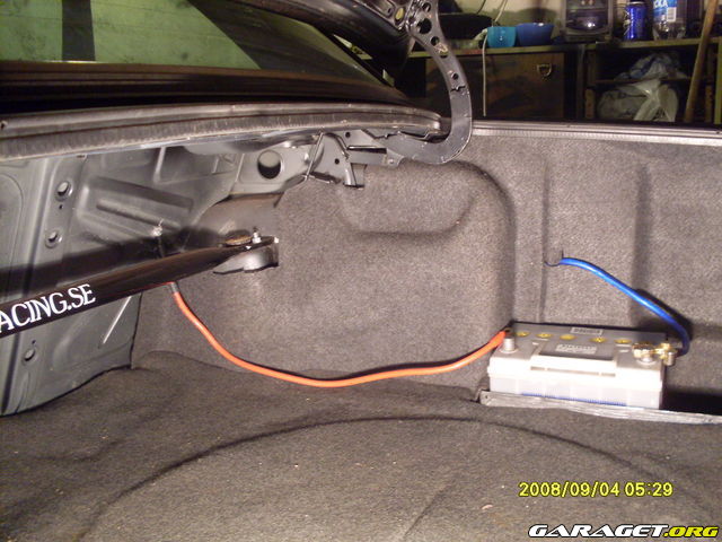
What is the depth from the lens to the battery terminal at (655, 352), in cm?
134.2
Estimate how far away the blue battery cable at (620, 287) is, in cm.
141.1
